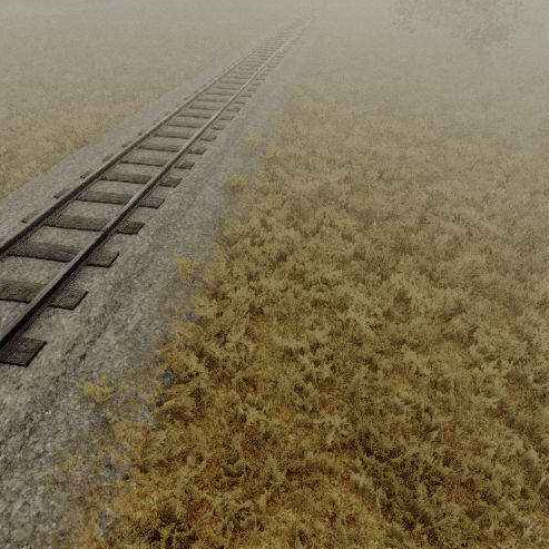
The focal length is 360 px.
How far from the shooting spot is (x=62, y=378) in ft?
16.1

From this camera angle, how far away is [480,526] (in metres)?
4.04

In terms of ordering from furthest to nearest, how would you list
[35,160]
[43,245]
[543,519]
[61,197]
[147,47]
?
[147,47] > [35,160] > [61,197] > [43,245] > [543,519]

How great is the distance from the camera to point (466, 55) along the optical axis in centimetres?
2711

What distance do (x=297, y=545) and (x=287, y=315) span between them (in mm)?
3379

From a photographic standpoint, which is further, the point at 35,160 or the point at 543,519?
the point at 35,160

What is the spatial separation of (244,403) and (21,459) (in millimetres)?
2647

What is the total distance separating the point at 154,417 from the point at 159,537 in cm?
138

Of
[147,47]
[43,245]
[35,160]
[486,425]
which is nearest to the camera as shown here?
[486,425]

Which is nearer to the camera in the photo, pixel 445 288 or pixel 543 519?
pixel 543 519

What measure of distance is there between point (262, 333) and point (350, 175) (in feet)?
22.3

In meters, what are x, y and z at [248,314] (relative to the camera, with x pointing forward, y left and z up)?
(6.16, 0.44, -0.70)

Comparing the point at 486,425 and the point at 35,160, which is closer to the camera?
the point at 486,425

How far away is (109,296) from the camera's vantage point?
19.8ft

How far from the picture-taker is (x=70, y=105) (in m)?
15.6

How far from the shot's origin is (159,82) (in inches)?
719

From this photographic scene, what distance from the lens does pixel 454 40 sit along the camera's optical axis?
32.9 metres

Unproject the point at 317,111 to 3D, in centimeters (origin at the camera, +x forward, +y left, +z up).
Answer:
(1458, -179, 661)

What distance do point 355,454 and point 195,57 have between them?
26.2 meters

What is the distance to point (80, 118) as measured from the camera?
529 inches

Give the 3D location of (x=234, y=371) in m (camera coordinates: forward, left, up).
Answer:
(5.43, 0.61, -1.48)

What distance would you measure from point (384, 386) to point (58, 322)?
5.08m

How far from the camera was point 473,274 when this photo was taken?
6.73m
